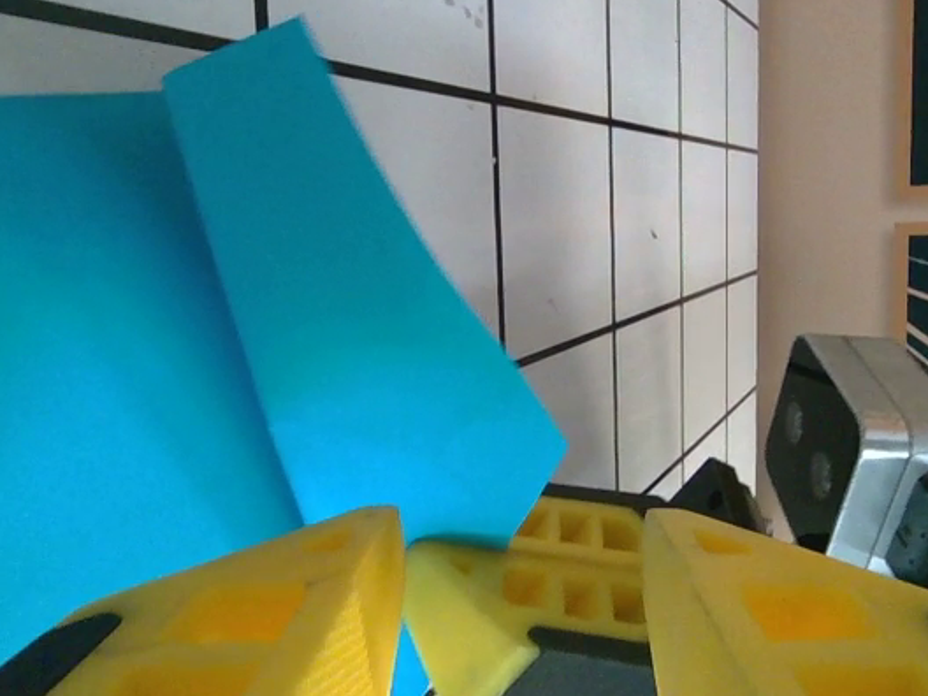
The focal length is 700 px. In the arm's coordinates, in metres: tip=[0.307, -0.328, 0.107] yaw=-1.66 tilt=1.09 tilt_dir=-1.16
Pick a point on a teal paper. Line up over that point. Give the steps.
Teal paper: at (394, 399)
Where the gripper would land: (125, 450)
Offset right in the image ≈ 0.028 m
Offset up in the image ≈ 0.012 m
Image right, in the arm's axes = (cos(yaw), sin(yaw)) = (cos(-1.66), sin(-1.66)) = (-0.089, -0.996)
Image up, in the arm's axes = (-sin(yaw), cos(yaw)) = (0.996, -0.089)
Move = offset right × image right + offset up × image up = 0.028 × (-0.089, -0.996) + 0.012 × (0.996, -0.089) = (0.009, -0.029) m
Target = tip + move = (0.307, -0.328) + (0.009, -0.029) = (0.316, -0.357) m
Length of the move = √(0.009² + (-0.029)²) = 0.030 m
Lined up before the move (within 0.02 m)? 0.030 ≥ 0.02, so no
